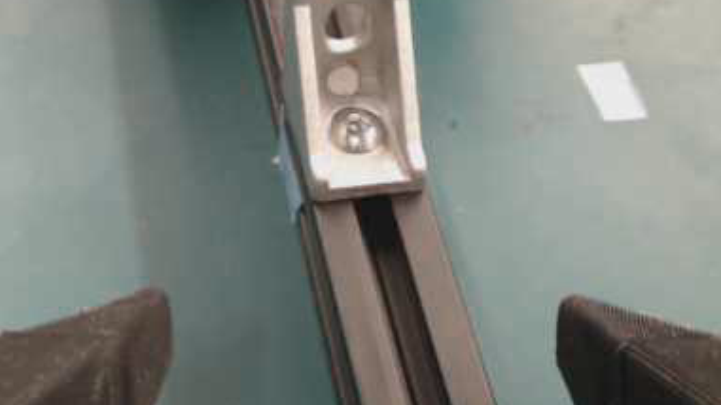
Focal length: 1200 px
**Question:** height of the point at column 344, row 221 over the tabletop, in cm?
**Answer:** about 3.7 cm

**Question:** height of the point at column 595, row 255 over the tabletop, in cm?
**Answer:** about 0.0 cm

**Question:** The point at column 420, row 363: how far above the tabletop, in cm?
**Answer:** about 3.3 cm

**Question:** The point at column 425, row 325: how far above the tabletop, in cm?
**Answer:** about 3.6 cm

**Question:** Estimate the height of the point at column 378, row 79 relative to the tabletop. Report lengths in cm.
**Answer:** about 4.2 cm

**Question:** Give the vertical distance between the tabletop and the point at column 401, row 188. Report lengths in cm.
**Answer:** about 3.8 cm

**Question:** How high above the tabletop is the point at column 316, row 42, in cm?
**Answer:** about 4.9 cm

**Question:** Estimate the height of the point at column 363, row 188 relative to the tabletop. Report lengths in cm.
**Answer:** about 3.9 cm

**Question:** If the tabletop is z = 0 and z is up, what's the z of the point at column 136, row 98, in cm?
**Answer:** about 0.0 cm

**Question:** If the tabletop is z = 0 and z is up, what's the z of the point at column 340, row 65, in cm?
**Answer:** about 4.5 cm

